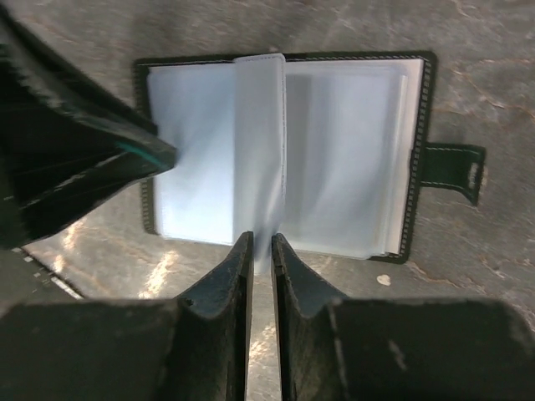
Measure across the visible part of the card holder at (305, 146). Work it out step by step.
Physical span: about 15.8 cm
Edges: (176, 166), (484, 152)
Apparent span = sqrt((484 - 176)^2 + (166 - 152)^2) = 308 px
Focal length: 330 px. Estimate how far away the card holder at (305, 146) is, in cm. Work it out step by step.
Depth = focal length * physical span / apparent span = 330 * 15.8 / 308 = 16.9 cm
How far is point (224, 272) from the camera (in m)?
0.097
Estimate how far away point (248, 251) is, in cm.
11.9
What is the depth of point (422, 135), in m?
0.152
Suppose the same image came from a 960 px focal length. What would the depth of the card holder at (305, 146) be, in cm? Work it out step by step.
Depth = focal length * physical span / apparent span = 960 * 15.8 / 308 = 49.2 cm
